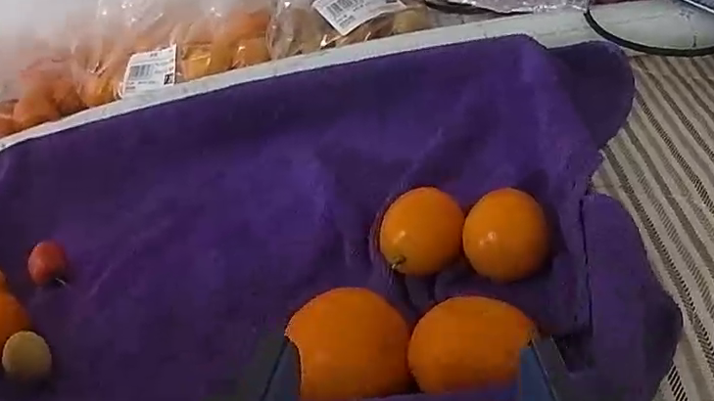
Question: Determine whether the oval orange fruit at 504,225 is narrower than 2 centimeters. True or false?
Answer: false

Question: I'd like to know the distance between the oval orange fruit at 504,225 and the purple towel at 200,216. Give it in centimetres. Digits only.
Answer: 16.1

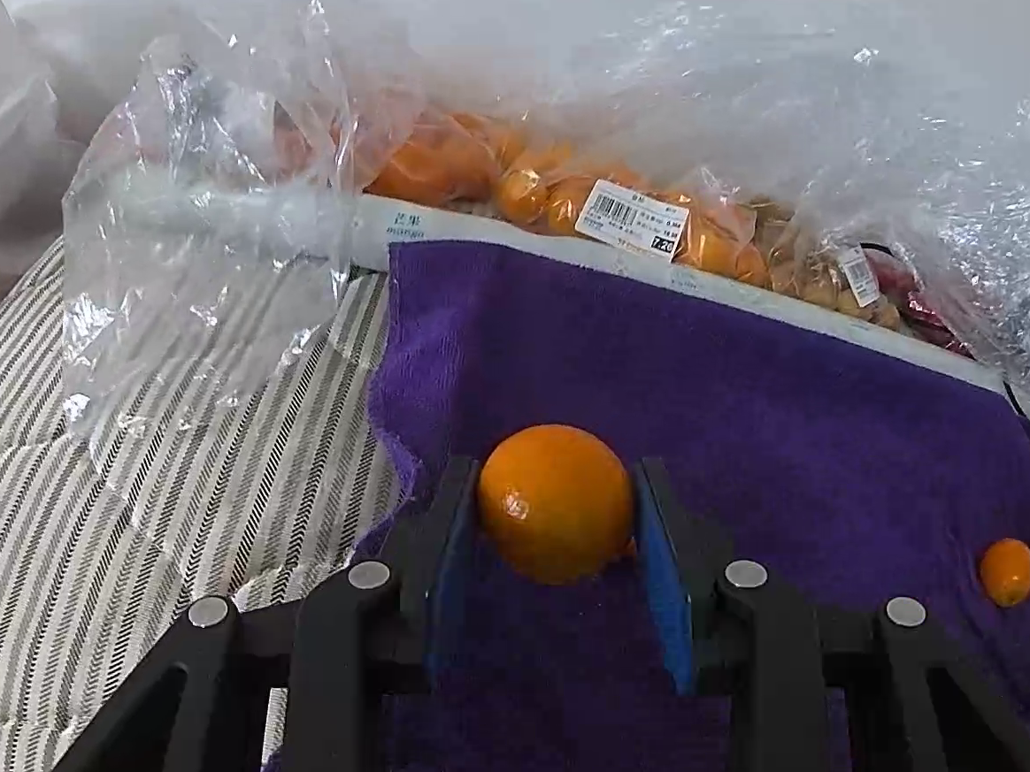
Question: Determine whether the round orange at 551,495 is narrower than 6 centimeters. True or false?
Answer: true

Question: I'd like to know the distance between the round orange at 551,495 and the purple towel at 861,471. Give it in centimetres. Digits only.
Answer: 18.8

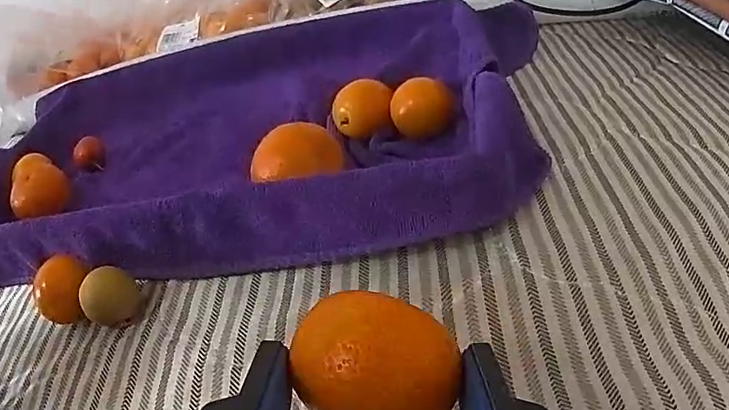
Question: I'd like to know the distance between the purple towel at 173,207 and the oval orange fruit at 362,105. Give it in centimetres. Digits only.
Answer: 10.9

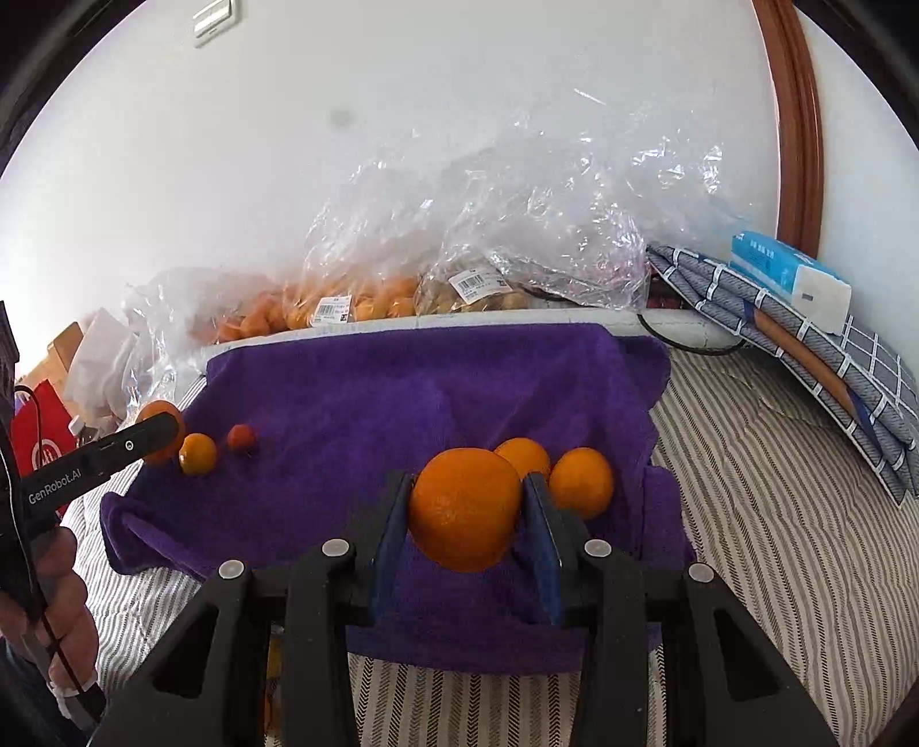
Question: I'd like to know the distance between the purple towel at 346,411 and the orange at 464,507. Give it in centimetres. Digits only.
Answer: 17.2

